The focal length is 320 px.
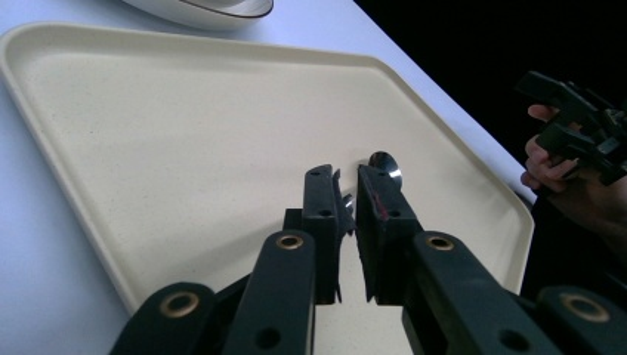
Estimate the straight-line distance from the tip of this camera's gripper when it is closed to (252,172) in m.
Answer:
0.082

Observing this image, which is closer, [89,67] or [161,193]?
[161,193]

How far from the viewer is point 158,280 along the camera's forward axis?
0.120m

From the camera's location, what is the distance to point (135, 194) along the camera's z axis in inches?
5.36

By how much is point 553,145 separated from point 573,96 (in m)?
0.094

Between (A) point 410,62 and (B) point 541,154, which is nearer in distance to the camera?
(B) point 541,154

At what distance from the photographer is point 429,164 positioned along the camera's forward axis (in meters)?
0.322

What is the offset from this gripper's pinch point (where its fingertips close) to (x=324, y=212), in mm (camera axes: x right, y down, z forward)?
(-7, 1, -35)

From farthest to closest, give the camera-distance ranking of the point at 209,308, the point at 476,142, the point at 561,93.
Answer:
the point at 476,142 → the point at 561,93 → the point at 209,308

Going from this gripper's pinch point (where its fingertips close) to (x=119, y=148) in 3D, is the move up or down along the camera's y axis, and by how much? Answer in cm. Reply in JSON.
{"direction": "up", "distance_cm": 2.1}

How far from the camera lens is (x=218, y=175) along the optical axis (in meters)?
0.167

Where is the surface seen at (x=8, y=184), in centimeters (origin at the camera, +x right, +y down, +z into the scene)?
(-11.0, 0.2, 11.5)

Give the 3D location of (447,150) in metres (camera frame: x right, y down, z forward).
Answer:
(0.156, -0.032, 0.375)

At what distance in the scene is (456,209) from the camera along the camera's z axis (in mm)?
293

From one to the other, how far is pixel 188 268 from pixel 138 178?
0.047 meters

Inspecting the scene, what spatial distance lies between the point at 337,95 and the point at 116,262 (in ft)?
0.785

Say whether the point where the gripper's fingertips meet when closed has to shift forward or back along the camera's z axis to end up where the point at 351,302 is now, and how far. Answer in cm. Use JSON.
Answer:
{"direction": "forward", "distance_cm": 5.0}

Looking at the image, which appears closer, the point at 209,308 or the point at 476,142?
the point at 209,308

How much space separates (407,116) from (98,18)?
301 millimetres

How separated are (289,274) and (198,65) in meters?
0.196

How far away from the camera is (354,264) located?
18.1 centimetres

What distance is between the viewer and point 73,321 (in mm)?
100

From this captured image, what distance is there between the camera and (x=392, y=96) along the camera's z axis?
1.274ft

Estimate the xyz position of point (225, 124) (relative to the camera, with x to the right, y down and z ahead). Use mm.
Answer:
(-54, -32, 194)

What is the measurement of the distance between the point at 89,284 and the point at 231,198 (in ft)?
0.227

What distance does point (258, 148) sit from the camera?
7.75 inches

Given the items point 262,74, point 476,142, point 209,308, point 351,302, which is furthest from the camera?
point 476,142
